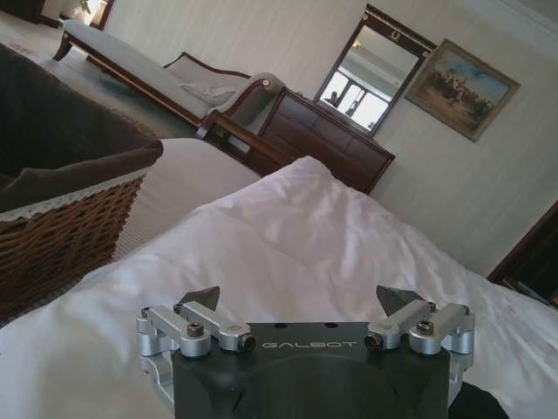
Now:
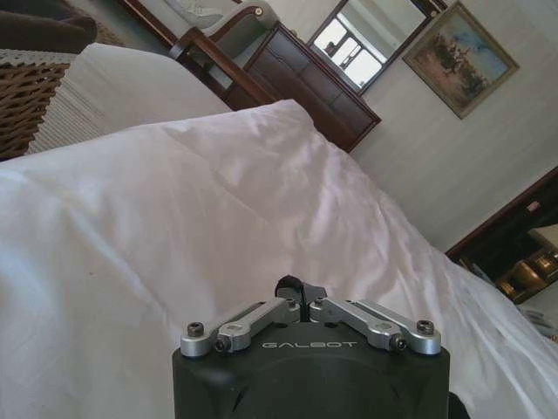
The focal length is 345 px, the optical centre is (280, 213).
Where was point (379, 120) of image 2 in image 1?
[393, 156]
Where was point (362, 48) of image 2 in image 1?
[366, 92]
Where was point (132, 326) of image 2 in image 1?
hidden
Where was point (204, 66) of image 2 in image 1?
[223, 136]
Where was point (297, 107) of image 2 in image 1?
[313, 162]
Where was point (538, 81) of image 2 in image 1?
[542, 94]
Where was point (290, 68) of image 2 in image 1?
[302, 125]
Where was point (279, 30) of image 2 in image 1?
[286, 94]
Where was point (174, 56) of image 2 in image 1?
[200, 136]
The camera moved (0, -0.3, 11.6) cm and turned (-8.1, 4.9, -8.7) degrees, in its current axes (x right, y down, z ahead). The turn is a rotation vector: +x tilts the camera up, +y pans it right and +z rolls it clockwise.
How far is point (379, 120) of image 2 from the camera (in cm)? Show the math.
In image 1: (393, 156)
Lens distortion: small
Without the rotation = (393, 156) rotated by (8.1, -4.9, 8.7) degrees = (375, 123)
Parallax in x = 375 - 379 = -4 px, too small to triangulate
Depth by eye ~ 284.3 cm
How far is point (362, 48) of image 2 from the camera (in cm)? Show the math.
In image 1: (366, 92)
Lens distortion: small
Without the rotation = (366, 92) rotated by (8.1, -4.9, 8.7) degrees = (361, 50)
Parallax in y = 50 - 48 = 2 px, too small to triangulate
Depth by eye ~ 305.9 cm
